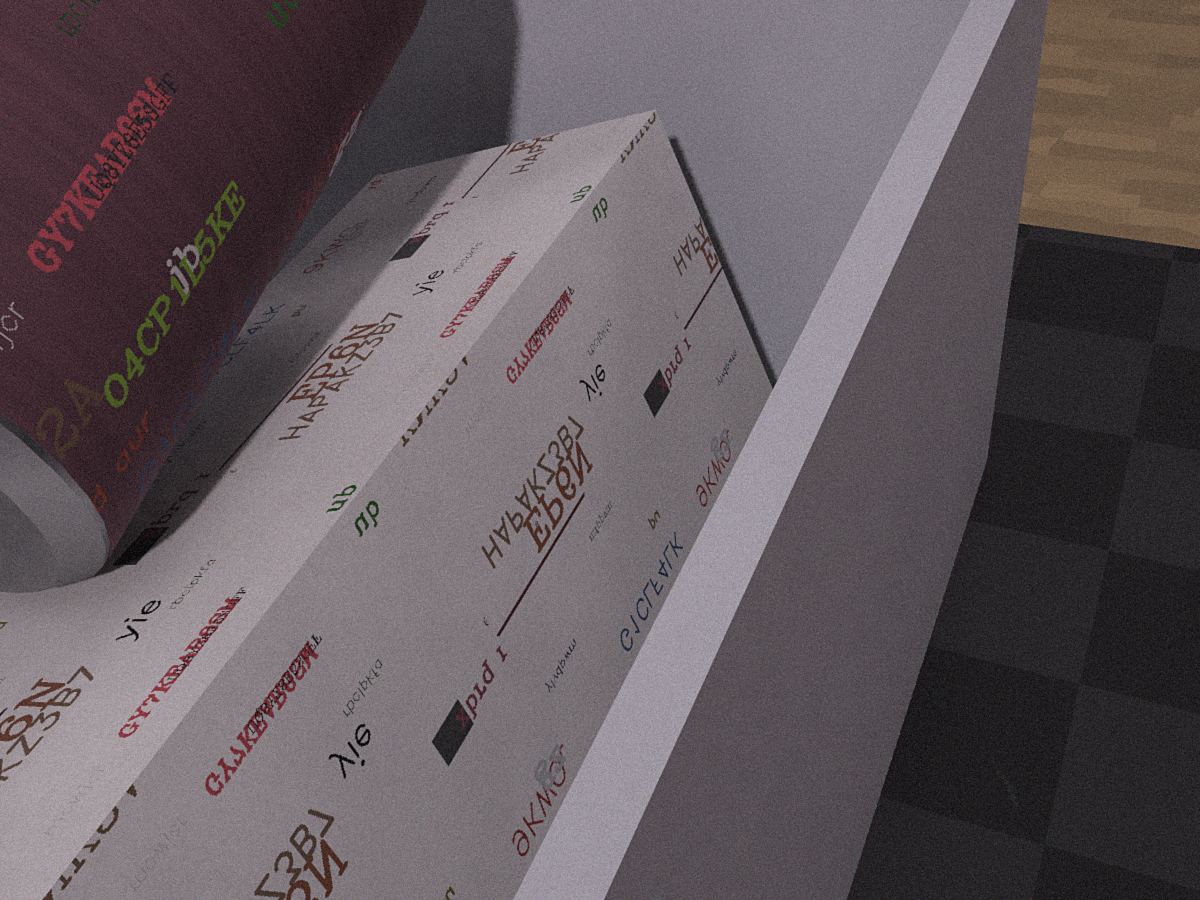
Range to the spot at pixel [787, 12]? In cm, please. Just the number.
24.3
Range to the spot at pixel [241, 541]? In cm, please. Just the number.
17.5
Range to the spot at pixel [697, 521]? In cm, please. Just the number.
24.3
